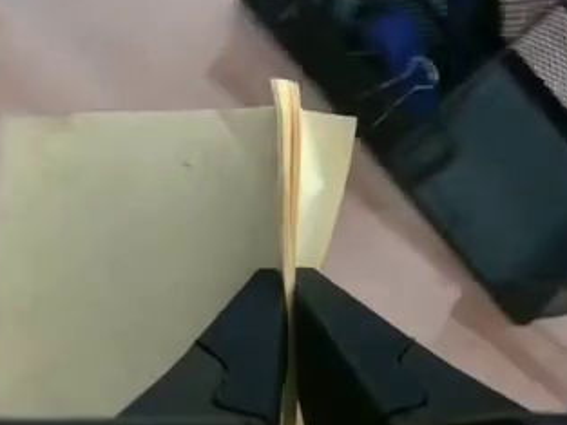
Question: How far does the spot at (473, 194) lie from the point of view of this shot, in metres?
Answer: Around 0.282 m.

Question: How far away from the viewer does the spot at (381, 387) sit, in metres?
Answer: Around 0.067 m.

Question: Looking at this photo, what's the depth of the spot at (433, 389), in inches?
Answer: Around 2.6 in.

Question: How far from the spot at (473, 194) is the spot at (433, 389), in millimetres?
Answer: Around 229 mm.

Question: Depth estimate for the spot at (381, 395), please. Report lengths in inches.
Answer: Around 2.6 in.

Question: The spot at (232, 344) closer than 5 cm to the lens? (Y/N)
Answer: N.

